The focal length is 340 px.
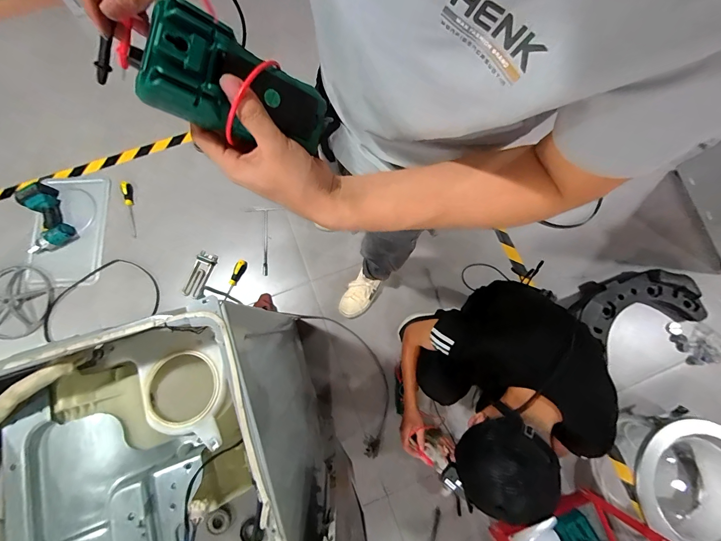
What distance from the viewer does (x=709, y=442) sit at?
124.2 cm

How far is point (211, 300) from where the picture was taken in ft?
1.572

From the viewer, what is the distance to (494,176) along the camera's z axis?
30.2cm

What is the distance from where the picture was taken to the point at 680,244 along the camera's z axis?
1.344m

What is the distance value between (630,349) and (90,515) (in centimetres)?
170.4

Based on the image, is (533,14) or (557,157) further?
(557,157)

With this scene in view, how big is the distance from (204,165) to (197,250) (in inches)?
14.87

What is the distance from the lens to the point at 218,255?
1.307 metres

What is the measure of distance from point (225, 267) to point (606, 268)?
1510 mm

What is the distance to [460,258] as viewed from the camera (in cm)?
131.6

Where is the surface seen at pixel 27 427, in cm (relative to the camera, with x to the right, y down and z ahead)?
(-50.0, 23.5, 49.5)

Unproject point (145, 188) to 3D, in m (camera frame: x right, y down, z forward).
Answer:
(-0.891, -0.339, 1.352)

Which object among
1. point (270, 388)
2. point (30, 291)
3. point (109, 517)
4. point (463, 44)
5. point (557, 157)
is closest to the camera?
point (463, 44)

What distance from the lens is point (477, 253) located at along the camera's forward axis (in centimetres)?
130.8

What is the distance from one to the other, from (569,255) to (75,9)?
2305 mm

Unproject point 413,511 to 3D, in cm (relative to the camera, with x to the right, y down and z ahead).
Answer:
(17.6, 82.2, 117.7)

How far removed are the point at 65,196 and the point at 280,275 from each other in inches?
35.91

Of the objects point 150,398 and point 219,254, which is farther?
point 219,254

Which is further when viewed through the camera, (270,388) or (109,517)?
(270,388)

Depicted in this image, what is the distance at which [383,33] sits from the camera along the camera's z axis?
0.806 ft

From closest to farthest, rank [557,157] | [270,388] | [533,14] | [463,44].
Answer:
[533,14] < [463,44] < [557,157] < [270,388]

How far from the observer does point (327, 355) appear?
1307mm

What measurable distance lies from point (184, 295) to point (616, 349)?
5.660 feet
